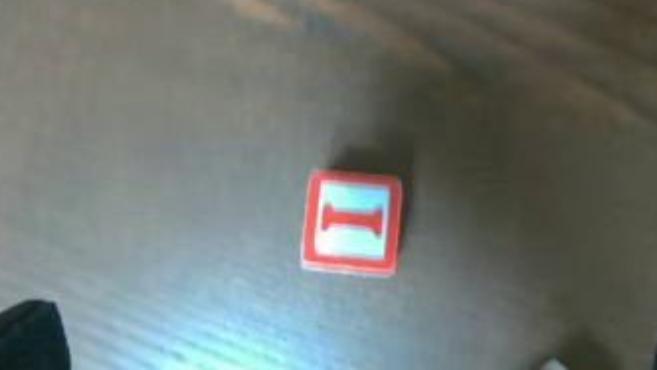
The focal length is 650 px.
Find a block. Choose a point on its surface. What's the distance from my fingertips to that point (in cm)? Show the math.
Where the fingertips would meet: pixel (348, 336), depth ≈ 9.5 cm
Block: pixel (353, 198), depth ≈ 20.4 cm
Forward = object depth − fingertip depth = 20.4 − 9.5 = 10.9 cm
Right of the fingertips ≈ 0.1 cm
Down from the fingertips ≈ -0.5 cm
Distance = √(forward² + right² + down²) = √(10.9² + 0.1² + (-0.5)²) = 10.9 cm
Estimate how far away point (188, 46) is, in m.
0.249
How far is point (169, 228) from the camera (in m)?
0.237
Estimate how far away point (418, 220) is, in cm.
23.2
